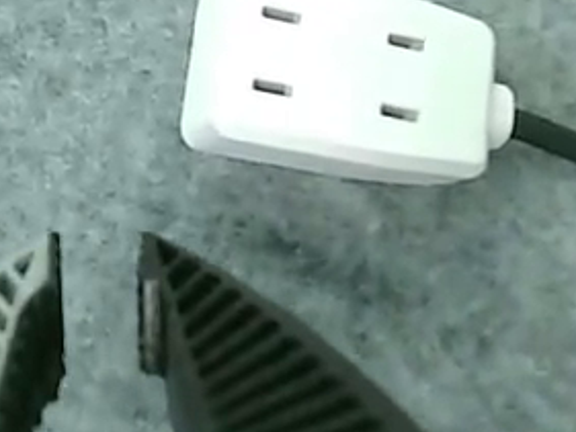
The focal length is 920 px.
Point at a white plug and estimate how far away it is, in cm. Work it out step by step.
Pixel: (322, 74)
Opposite edges: (192, 50), (513, 105)
Size in pixels = √((513 − 192)² + (105 − 50)²) = 326 px
Physical size ≈ 5.7 cm
Distance from the camera = focal length × physical size ÷ size in pixels = 920 × 5.7 ÷ 326 = 16.1 cm
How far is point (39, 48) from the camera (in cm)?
16.8
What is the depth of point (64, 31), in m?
0.169
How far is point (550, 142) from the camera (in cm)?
16.8
